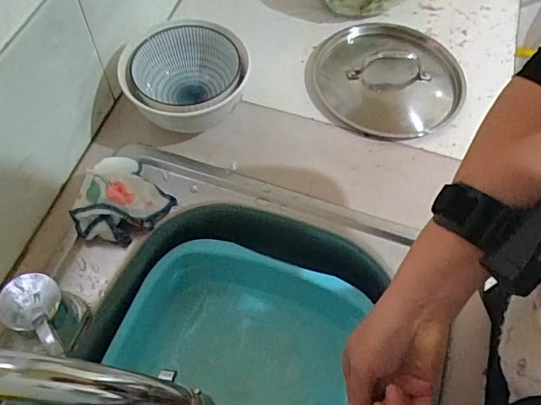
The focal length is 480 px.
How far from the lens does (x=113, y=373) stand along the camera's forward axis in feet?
0.810

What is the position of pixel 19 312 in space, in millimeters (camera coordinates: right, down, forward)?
(-206, 90, 394)

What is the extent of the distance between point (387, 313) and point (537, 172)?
148mm

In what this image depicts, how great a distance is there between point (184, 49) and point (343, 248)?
31.8cm

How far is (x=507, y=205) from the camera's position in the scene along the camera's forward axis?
1.139 feet

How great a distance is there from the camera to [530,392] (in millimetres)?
337

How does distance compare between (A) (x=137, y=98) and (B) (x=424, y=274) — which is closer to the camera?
(B) (x=424, y=274)

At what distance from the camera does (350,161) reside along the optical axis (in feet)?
1.983

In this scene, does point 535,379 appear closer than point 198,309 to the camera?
Yes

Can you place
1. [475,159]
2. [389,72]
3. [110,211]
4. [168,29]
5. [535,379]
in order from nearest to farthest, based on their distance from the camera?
[535,379]
[475,159]
[110,211]
[168,29]
[389,72]

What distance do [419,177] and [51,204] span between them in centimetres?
43.8

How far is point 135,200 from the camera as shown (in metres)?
0.524

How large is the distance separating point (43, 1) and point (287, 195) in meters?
0.315

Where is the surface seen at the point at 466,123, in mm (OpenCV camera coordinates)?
(259, -105, 639)

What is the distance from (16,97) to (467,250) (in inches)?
16.18

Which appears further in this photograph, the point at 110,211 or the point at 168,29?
the point at 168,29

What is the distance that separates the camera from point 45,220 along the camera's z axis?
0.545 meters

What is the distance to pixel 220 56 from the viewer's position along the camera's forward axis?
0.598 m

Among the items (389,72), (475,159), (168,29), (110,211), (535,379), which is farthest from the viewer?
(389,72)

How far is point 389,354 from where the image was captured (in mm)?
361

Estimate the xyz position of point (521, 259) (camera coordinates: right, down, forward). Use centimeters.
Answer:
(16.5, 3.7, 31.6)

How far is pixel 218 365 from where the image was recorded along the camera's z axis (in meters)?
0.589

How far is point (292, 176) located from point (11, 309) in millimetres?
328
